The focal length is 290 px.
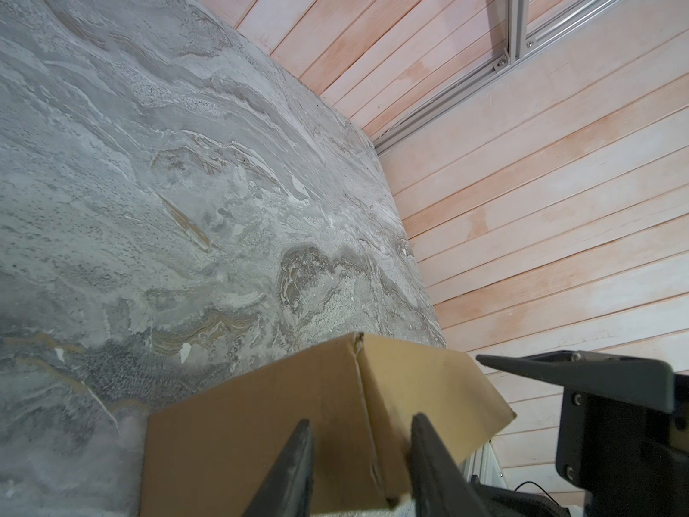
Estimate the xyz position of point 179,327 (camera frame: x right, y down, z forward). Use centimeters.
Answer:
(-11.2, 4.4, 20.5)

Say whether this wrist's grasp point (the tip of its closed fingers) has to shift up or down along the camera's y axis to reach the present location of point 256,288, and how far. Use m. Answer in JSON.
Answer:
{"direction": "up", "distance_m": 0.026}

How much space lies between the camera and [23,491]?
0.423 feet

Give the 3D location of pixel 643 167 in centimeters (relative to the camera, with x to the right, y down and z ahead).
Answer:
(61.1, -17.4, 55.7)

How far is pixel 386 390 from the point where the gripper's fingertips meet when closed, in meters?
0.014

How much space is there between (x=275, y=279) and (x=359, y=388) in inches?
8.32

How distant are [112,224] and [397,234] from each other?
54.8cm

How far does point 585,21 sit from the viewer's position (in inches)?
23.06

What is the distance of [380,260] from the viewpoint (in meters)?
0.535

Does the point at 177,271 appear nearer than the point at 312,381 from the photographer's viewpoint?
No

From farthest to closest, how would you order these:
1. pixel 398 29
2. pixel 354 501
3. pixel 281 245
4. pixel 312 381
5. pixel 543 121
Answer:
pixel 543 121 → pixel 398 29 → pixel 281 245 → pixel 312 381 → pixel 354 501

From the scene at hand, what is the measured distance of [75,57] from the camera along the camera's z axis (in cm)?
21.7

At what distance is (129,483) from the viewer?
0.511 ft

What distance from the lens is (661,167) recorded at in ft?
1.784

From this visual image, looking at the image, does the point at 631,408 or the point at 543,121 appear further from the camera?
the point at 543,121

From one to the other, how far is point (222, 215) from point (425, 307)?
50.9 centimetres

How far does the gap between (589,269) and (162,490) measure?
78.7cm

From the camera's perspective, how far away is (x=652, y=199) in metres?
0.552

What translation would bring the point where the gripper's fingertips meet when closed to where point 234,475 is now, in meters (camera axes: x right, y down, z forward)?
(-0.052, 0.033, 0.029)

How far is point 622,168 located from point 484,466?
667 mm

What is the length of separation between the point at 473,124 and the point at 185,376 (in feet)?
2.510

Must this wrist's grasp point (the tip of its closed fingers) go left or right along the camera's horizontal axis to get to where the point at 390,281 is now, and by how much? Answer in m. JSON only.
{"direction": "right", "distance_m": 0.080}

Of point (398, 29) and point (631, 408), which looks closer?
point (631, 408)

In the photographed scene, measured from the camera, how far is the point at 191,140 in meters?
0.273

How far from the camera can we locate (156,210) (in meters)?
0.223

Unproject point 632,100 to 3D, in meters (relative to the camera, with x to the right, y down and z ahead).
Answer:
(0.589, -0.303, 0.560)

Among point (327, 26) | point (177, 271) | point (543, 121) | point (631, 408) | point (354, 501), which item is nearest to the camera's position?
point (354, 501)
